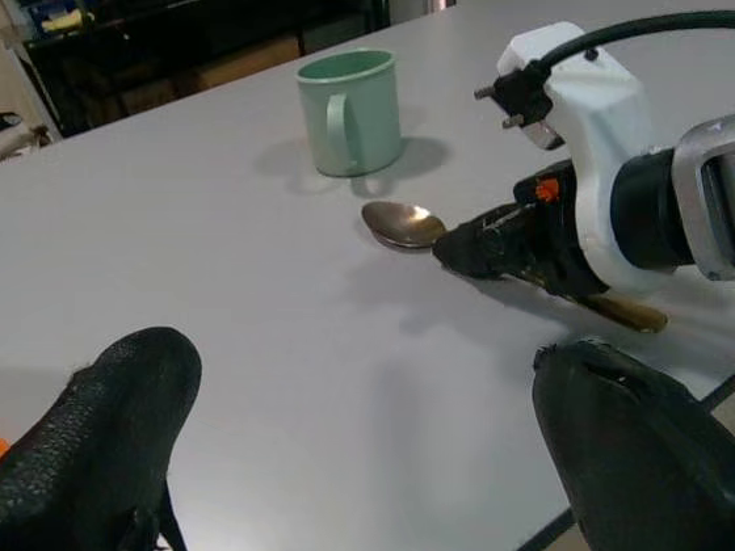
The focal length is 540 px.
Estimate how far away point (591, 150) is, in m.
0.197
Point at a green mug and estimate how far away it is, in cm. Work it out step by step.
Pixel: (348, 89)
Endpoints: (306, 121), (396, 104)
Size in pixels = sqrt((396 - 306)^2 + (121 - 104)^2) = 92 px
True size: about 7.2 cm
Distance from the camera = focal length * true size / size in pixels = 540 * 7.2 / 92 = 42.3 cm
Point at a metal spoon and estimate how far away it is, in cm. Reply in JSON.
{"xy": [400, 226], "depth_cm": 35.8}
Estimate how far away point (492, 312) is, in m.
0.277
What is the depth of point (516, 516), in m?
0.195
